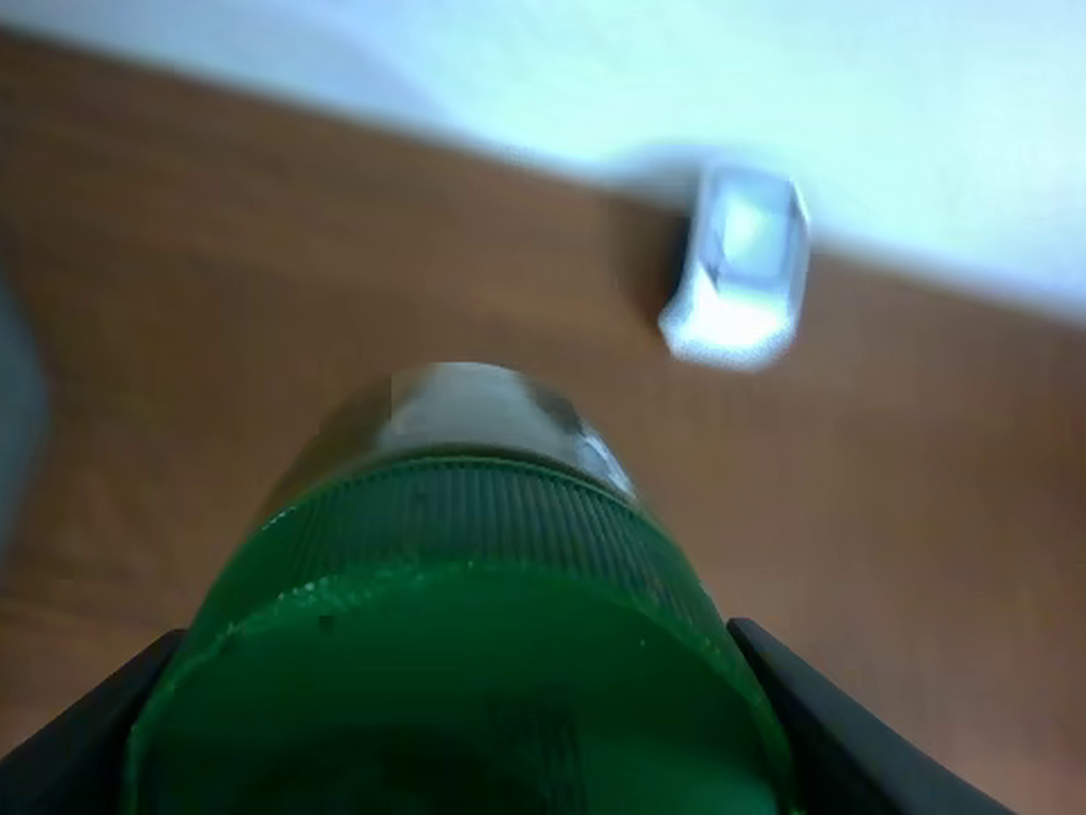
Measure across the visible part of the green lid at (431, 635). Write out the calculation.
True span ≈ 5.3 cm
Edges: (188, 635), (727, 635)
Span in pixels = 727 - 188 = 539 px
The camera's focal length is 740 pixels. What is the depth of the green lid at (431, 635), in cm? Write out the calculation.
Distance from the camera = focal length * true span / span in pixels = 740 * 5.3 / 539 = 7.3 cm
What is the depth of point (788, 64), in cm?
49.6
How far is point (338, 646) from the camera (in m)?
0.068
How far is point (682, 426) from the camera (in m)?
0.597
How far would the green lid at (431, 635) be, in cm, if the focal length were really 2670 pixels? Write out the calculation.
Distance from the camera = focal length * true span / span in pixels = 2670 * 5.3 / 539 = 26.3 cm
